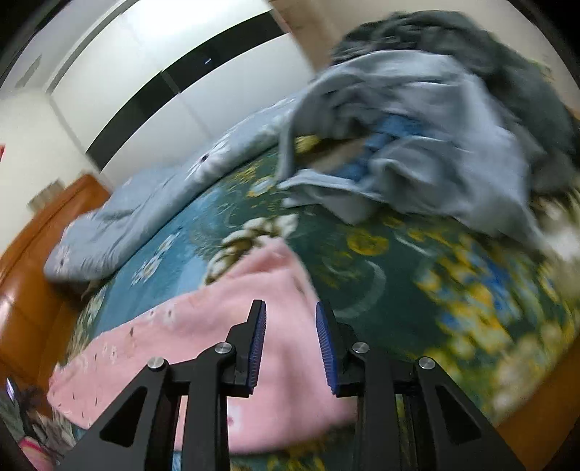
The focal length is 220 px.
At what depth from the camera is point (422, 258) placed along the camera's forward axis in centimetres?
16.5

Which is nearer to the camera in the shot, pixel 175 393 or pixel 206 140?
pixel 175 393

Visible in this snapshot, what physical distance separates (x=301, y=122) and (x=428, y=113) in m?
0.154

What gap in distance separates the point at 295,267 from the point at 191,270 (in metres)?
0.245

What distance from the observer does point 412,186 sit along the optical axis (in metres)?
0.181

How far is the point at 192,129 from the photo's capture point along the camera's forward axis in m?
1.550

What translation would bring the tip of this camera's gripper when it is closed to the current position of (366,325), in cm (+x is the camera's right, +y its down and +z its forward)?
(5.9, 2.2, 2.6)

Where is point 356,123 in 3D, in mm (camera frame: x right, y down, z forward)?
(77, -142, 214)

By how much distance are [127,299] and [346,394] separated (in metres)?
0.624

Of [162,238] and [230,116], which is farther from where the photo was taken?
[230,116]

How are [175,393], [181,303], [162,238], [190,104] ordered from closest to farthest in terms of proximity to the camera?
[175,393] → [181,303] → [162,238] → [190,104]

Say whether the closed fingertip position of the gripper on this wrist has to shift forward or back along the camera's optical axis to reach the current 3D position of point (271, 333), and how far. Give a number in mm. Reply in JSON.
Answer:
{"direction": "forward", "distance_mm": 25}

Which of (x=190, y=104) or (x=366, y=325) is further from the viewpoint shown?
(x=190, y=104)

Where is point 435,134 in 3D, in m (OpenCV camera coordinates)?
(0.129, -0.100, 0.144)

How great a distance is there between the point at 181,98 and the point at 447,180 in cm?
197.9

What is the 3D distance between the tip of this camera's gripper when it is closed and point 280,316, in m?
0.036

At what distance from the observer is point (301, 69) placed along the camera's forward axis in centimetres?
143.2

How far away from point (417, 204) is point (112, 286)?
934 mm

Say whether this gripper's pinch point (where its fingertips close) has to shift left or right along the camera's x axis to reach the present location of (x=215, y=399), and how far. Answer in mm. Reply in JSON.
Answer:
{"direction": "left", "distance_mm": 23}

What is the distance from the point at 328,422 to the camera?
10.2cm

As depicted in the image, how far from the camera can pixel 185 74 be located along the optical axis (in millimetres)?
1242

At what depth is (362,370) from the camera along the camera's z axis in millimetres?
68

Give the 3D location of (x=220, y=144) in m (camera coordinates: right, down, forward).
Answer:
(-0.225, -0.345, 0.649)

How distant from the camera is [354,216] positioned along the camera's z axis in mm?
224

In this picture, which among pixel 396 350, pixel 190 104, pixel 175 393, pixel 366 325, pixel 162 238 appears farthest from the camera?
pixel 190 104

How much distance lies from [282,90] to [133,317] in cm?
189.6

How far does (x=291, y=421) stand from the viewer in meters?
0.107
